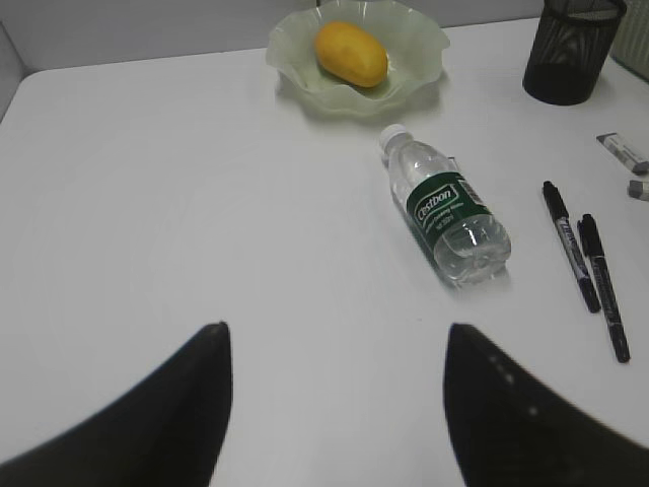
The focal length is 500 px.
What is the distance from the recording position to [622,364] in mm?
365

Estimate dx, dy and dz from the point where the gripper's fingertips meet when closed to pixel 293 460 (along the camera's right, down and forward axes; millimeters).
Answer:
(-23, 118, 211)

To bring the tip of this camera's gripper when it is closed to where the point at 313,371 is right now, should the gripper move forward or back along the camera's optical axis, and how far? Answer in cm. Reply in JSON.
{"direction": "forward", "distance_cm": 25.1}

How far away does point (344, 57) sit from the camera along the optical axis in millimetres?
573

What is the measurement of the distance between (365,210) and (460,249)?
11.6cm

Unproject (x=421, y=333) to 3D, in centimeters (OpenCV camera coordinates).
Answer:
(7.5, 8.3, 38.9)

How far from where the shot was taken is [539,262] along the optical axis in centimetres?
42.9

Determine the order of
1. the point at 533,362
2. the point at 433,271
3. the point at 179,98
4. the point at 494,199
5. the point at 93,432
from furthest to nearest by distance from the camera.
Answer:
the point at 179,98, the point at 494,199, the point at 433,271, the point at 533,362, the point at 93,432

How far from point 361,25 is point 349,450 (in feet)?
1.672

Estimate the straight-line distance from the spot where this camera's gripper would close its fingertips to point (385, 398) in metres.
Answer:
0.254

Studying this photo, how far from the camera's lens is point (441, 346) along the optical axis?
1.248ft

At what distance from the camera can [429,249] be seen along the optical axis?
415 mm

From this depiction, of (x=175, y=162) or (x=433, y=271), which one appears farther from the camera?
(x=175, y=162)

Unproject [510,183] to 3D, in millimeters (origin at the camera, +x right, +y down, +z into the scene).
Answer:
(183, -43, 494)

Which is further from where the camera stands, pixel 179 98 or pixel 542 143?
pixel 179 98

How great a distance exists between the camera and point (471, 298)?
408 mm

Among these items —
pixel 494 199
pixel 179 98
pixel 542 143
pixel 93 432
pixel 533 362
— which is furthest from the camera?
pixel 179 98

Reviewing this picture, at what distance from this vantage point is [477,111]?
1.883ft

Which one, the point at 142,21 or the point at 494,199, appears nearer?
the point at 494,199

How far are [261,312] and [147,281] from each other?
0.107 m

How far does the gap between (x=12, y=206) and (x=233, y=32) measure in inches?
13.52

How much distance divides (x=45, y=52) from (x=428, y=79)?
485 millimetres

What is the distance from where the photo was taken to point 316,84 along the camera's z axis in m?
0.612

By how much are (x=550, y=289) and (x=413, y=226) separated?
0.411 feet

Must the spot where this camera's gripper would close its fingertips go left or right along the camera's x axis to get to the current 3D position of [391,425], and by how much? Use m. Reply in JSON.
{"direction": "right", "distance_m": 0.043}

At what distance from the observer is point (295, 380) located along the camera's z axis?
367mm

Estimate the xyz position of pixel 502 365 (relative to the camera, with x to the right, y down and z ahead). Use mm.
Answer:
(34, 26, 96)
